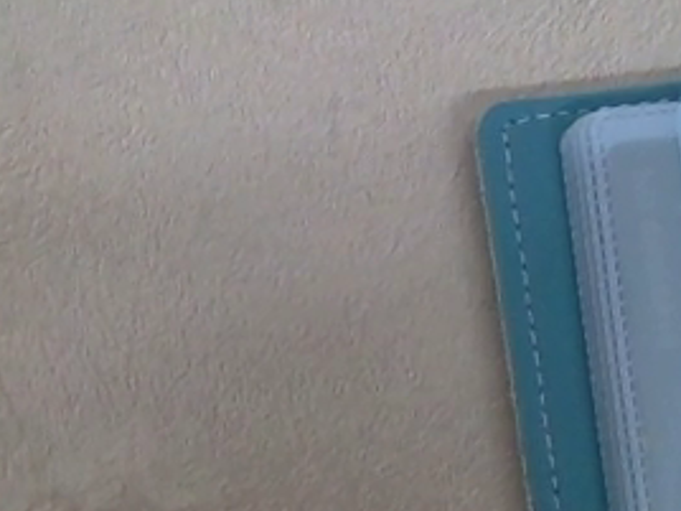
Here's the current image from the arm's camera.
1. What's the range from the camera to the spot at (367,153) (centimetres)? Use a full sentence.
Looking through the camera, the spot at (367,153) is about 15 cm away.
2. What's the range from the camera to the spot at (202,245) (centimetres)? Use a full sentence.
Looking through the camera, the spot at (202,245) is about 15 cm away.
3. What's the range from the camera to the spot at (44,207) (centimetres)? Use a full sentence.
Looking through the camera, the spot at (44,207) is about 15 cm away.
4. What's the range from the camera to the spot at (641,278) (centimetres)? Use a full sentence.
Looking through the camera, the spot at (641,278) is about 14 cm away.
5. What's the range from the camera to the spot at (395,161) (centimetres)? Use a full sentence.
Looking through the camera, the spot at (395,161) is about 15 cm away.
6. What's the range from the camera to the spot at (214,194) (centimetres)? Use a full sentence.
Looking through the camera, the spot at (214,194) is about 15 cm away.
7. i need the depth for the spot at (184,456)
Report lengths in centimetres. Use a full sentence.
Seen from the camera, the spot at (184,456) lies at a depth of 14 cm.
8. I'd like to know the distance between the spot at (184,456) and the spot at (202,245). Report lengths in centimetres. Use a full sentence.
The direct distance between the spot at (184,456) and the spot at (202,245) works out to 3 cm.
